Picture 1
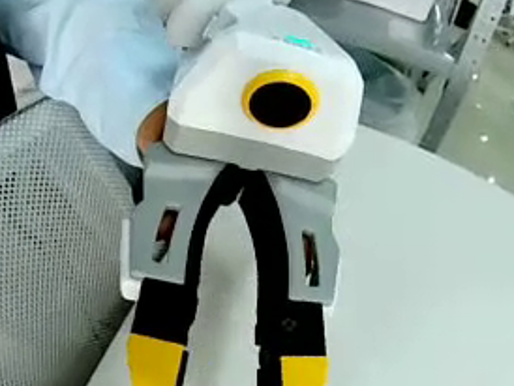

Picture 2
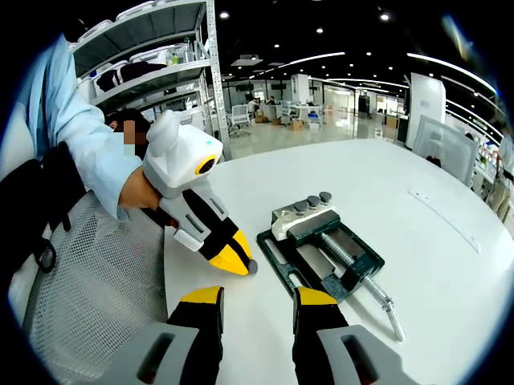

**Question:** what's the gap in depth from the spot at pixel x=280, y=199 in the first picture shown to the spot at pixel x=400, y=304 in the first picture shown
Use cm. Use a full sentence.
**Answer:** The spot at pixel x=400, y=304 in the first picture shown is farther from the camera than the spot at pixel x=280, y=199 in the first picture shown by 13.7 centimeters.

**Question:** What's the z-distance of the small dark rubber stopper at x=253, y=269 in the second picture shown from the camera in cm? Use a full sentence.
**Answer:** The range from the camera to the small dark rubber stopper at x=253, y=269 in the second picture shown is 20.6 centimeters.

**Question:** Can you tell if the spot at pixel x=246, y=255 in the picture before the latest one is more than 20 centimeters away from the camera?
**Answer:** yes

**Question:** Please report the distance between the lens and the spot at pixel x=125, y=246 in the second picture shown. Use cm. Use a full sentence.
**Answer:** The z-distance from the camera to the spot at pixel x=125, y=246 in the second picture shown is 21.0 centimeters.

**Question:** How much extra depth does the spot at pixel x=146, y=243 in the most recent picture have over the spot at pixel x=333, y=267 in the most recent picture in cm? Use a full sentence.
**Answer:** The camera's distance to the spot at pixel x=146, y=243 in the most recent picture is greater than its distance to the spot at pixel x=333, y=267 in the most recent picture by 7.5 centimeters.

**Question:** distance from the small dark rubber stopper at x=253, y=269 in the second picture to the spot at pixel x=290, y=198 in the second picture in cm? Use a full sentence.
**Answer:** The direct distance between the small dark rubber stopper at x=253, y=269 in the second picture and the spot at pixel x=290, y=198 in the second picture works out to 18.1 centimeters.

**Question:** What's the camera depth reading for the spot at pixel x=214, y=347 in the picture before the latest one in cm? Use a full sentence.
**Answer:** The distance between the lens and the spot at pixel x=214, y=347 in the picture before the latest one is 27.0 centimeters.

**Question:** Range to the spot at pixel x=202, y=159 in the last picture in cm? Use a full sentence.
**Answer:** Seen from the camera, the spot at pixel x=202, y=159 in the last picture lies at a depth of 15.1 centimeters.

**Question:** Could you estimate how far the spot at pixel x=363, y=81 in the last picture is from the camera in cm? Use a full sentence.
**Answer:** The spot at pixel x=363, y=81 in the last picture has a depth from the camera of 398.4 centimeters.

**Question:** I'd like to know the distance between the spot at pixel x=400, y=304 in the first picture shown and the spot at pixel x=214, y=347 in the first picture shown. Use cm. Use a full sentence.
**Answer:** The distance separating the spot at pixel x=400, y=304 in the first picture shown and the spot at pixel x=214, y=347 in the first picture shown is roughly 16.2 centimeters.

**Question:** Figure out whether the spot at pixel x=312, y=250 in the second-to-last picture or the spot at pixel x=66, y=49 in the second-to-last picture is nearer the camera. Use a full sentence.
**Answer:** The spot at pixel x=66, y=49 in the second-to-last picture and the spot at pixel x=312, y=250 in the second-to-last picture differ in depth, and the closer of them is the spot at pixel x=312, y=250 in the second-to-last picture.

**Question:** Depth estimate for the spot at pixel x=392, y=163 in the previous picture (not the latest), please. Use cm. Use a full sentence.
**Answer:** The spot at pixel x=392, y=163 in the previous picture (not the latest) lies at roughly 43.9 centimeters from the camera.

